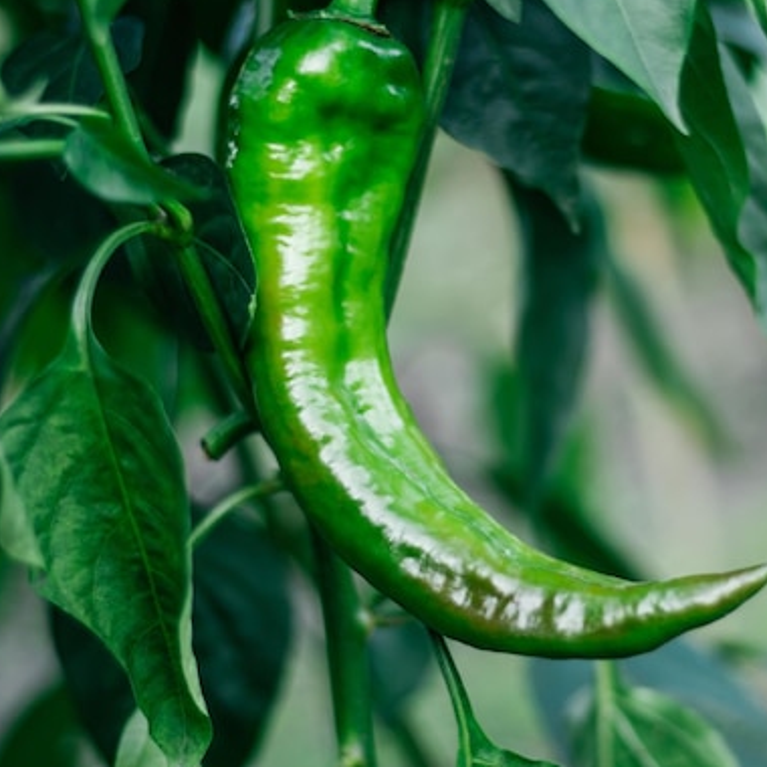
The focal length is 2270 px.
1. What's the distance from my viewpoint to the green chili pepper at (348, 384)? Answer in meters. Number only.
0.445
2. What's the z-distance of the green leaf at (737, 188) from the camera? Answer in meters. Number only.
0.462
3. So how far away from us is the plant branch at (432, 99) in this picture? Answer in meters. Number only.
0.470
